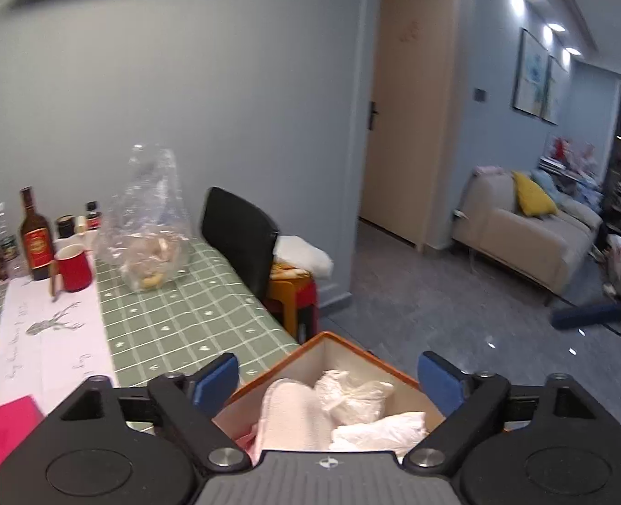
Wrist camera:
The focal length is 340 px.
Could you estimate how far the red mug located at (74, 268) is from the camera in mm? Return JSON.
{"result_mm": 680}
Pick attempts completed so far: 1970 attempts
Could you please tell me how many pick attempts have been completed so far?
So far, 1970 pick attempts have been completed.
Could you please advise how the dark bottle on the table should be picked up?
Grip its body firmly, keeping it upright.
How distant is the point located at (290, 410) from the green checked tablecloth located at (180, 317) in mm? Return JSON.
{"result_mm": 380}
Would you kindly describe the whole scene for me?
This is an indoor home space with pale blue-grey walls, a shiny grey floor and a light-coloured door. A table with a green checked covering stands on the left, and a sofa sits below framed pictures on the right. A dark two-sided gripper is in the foreground, in front of an open box holding pale items.
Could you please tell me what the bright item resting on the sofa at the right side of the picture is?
It is a yellow cushion.
